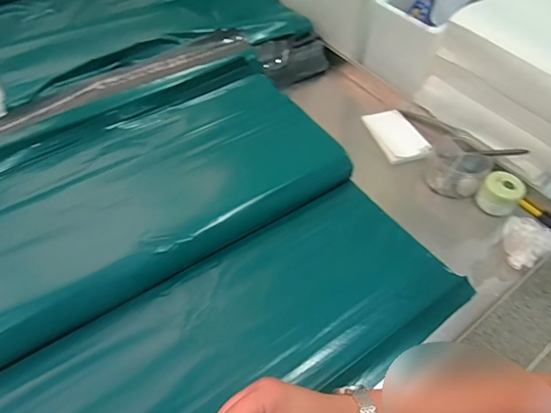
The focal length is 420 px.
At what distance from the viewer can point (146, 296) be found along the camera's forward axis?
584mm

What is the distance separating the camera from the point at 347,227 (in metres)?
0.676

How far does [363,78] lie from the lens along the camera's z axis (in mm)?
900

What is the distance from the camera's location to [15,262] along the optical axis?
0.563 metres

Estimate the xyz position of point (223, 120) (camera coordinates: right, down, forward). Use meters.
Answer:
(-0.094, -0.155, 0.761)

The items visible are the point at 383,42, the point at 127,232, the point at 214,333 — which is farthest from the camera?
the point at 383,42

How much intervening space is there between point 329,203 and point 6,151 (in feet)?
1.757

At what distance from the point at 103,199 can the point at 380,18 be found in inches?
23.92

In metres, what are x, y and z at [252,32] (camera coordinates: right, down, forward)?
(-0.048, -0.358, 0.870)

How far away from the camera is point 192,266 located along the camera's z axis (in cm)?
60.9

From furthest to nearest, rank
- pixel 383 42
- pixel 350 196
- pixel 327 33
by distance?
pixel 327 33, pixel 383 42, pixel 350 196

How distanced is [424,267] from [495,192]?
0.172 m

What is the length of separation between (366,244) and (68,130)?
52.9 cm

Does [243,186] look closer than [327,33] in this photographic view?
Yes

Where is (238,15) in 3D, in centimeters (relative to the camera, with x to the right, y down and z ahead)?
(-8.4, -43.9, 97.3)

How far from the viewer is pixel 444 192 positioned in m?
0.719

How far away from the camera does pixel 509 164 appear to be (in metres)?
0.703

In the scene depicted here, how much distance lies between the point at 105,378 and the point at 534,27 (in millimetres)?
804

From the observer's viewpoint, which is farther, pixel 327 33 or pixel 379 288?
pixel 327 33

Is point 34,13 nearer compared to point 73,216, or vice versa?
point 73,216

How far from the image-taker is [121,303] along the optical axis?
22.82 inches

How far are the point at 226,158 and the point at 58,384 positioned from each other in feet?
1.342

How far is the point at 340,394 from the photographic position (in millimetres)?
366
